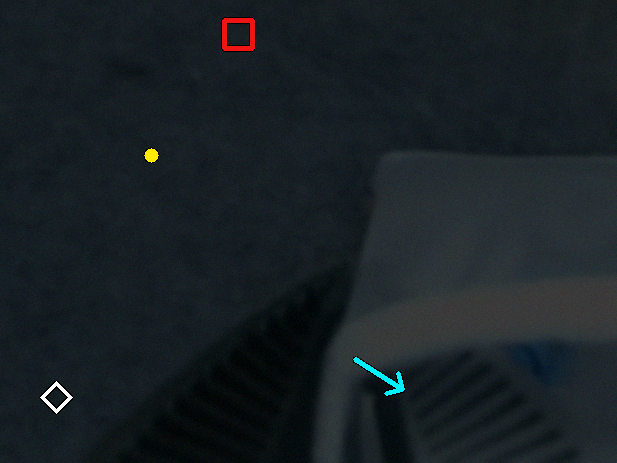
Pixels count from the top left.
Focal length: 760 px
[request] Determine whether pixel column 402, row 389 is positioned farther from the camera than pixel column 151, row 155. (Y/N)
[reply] N
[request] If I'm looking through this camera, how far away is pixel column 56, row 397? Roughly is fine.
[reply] 27 centimetres
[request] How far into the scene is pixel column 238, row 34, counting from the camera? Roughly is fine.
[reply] 30 centimetres
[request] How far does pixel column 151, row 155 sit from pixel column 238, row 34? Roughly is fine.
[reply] 6 centimetres
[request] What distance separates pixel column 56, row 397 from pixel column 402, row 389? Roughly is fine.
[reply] 20 centimetres
